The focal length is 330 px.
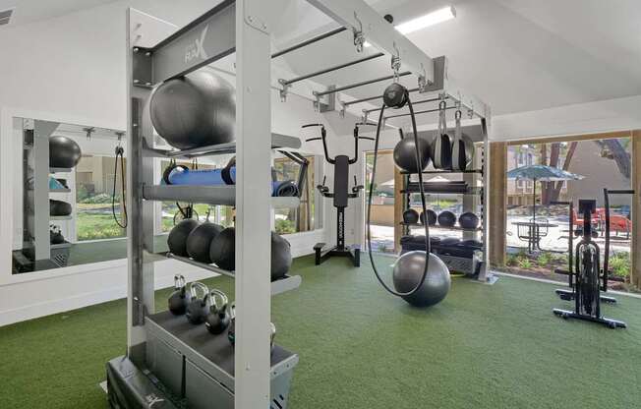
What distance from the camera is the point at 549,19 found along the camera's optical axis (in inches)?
125

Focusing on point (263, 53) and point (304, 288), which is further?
point (304, 288)

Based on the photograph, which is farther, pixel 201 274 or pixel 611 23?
pixel 201 274

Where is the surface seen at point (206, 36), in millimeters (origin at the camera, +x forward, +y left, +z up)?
(1391, 472, 697)

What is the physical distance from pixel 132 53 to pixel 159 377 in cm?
170

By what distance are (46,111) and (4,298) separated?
1.62 m

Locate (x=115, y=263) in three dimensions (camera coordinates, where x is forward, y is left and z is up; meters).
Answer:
(3.34, 2.05, -0.59)

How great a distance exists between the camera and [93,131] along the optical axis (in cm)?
335

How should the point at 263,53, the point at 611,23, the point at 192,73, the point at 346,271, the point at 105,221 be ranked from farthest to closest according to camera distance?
the point at 346,271
the point at 105,221
the point at 611,23
the point at 192,73
the point at 263,53

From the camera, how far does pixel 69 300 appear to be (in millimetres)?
3035

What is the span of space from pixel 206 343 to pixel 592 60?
4.39 meters

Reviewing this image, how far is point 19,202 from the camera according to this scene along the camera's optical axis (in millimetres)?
2900

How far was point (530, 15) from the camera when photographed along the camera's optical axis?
324 centimetres

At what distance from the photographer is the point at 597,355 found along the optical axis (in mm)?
2268

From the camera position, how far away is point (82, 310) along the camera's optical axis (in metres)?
3.03

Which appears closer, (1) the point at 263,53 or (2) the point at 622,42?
(1) the point at 263,53

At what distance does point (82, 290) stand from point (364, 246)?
415 cm

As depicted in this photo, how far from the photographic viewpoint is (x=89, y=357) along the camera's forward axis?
2.19m

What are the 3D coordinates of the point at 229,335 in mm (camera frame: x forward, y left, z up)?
(1542, 419, -605)

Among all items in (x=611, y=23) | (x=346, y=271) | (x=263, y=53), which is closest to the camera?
(x=263, y=53)

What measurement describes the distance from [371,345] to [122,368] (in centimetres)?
155

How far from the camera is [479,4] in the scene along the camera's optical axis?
3.31m

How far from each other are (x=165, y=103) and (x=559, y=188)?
193 inches
